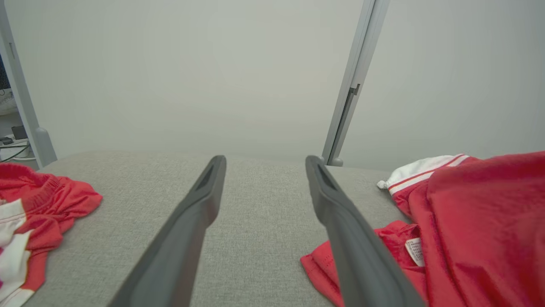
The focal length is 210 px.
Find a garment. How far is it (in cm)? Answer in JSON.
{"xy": [46, 199], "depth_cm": 22.0}
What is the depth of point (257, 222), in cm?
26.5
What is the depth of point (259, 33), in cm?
57.7
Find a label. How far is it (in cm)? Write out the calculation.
Pixel: (413, 245)
Endpoints: (412, 239), (416, 264)
Apparent size = sqrt((416 - 412)^2 + (264 - 239)^2) = 25 px
Real size ≈ 2.6 cm
Distance from the camera = focal length * real size / apparent size = 210 * 2.6 / 25 = 21.8 cm
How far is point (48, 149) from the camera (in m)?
0.71
